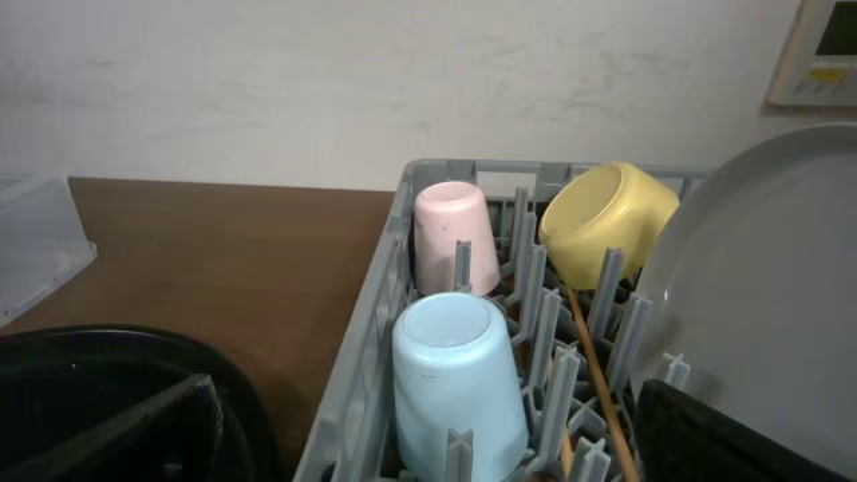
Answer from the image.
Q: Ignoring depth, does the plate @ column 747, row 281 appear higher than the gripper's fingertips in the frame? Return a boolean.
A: True.
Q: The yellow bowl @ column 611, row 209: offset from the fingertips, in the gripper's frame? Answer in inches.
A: Go 5.6 in right, 1.8 in down and 9.5 in forward.
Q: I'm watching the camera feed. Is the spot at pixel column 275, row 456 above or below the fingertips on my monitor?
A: The spot at pixel column 275, row 456 appears below the fingertips in the frame.
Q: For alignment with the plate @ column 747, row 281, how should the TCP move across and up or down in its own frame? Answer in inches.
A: In gripper coordinates, pointing the fingers straight at the plate @ column 747, row 281 calls for a shift of 7.5 in right and 2.3 in down.
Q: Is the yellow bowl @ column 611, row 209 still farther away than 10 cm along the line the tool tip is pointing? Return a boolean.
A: True
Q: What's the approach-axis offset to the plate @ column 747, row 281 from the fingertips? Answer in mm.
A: Still 152 mm.
